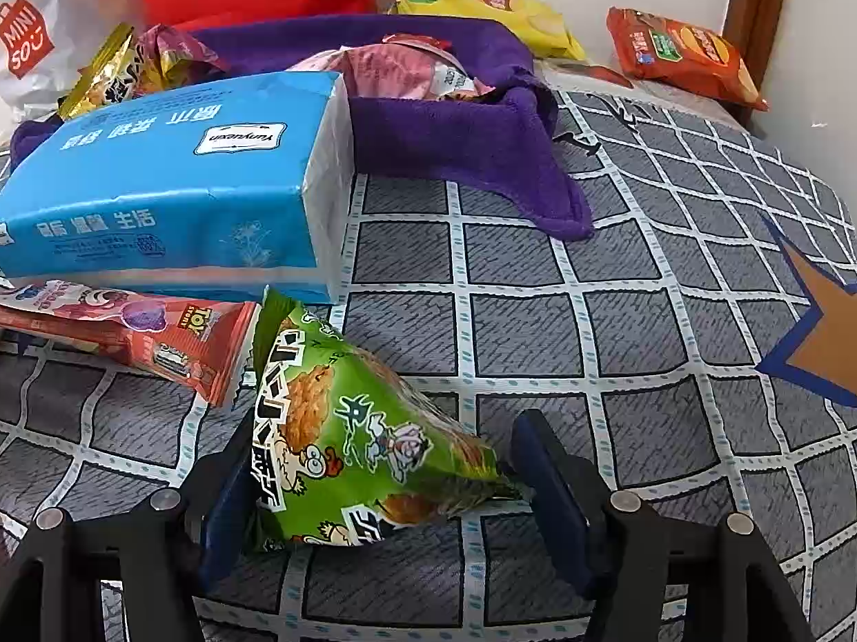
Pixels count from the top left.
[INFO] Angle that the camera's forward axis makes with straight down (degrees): 39°
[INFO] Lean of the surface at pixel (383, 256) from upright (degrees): 90°
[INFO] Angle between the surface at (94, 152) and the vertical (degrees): 82°
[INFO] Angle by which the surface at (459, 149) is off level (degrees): 88°
